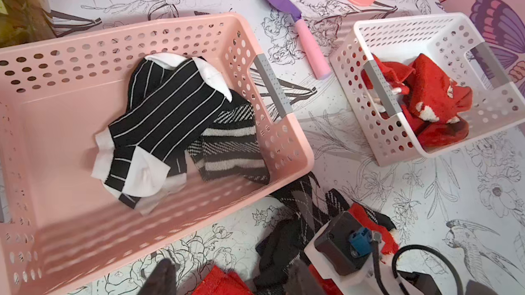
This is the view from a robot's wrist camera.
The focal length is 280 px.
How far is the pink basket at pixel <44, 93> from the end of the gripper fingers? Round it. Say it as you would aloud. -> Thirty-three centimetres
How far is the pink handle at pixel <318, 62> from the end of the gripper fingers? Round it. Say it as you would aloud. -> Forty-one centimetres
